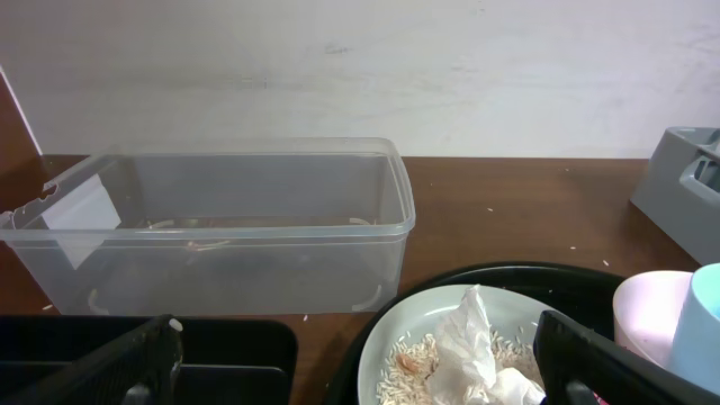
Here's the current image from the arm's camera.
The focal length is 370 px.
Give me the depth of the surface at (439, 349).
That's 24.2 centimeters.
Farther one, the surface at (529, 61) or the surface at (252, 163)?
The farther one is the surface at (529, 61).
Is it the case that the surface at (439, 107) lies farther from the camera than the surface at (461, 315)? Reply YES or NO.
YES
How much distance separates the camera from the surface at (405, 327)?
The camera is 29.5 centimeters from the surface at (405, 327).
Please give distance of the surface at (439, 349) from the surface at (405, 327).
Straight line: 5.5 centimeters.
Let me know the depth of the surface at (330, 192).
It's 44.3 centimeters away.
